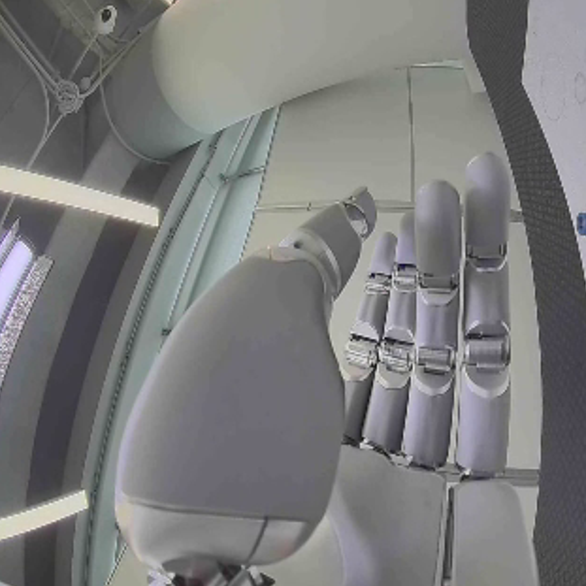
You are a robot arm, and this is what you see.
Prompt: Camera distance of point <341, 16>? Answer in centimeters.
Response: That's 82.5 cm.

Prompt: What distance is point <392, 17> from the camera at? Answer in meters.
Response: Roughly 0.771 m from the viewpoint.

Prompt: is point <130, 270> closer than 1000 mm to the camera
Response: No.

